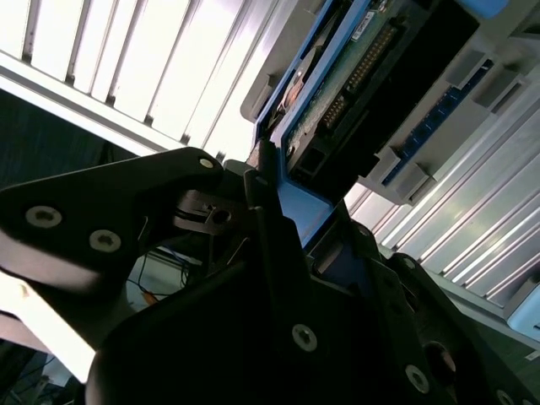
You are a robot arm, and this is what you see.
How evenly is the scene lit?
The lighting is uneven, with bright glare on the slatted surface and the gripper in deep shadow.
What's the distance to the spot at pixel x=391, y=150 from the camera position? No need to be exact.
0.33 m
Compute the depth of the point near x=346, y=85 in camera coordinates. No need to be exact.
0.11 m
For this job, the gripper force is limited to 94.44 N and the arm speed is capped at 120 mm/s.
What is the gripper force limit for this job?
The gripper force limit is 94.44 N.
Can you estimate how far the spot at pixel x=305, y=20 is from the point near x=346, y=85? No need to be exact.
0.20 m
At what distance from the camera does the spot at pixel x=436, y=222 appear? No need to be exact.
0.39 m
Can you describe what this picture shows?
A black robot gripper is over a slatted metal surface, near a blue-framed unit with a green circuit board and a grey holder with a thin blue strip in it.
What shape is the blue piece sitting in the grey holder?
A long, thin strip
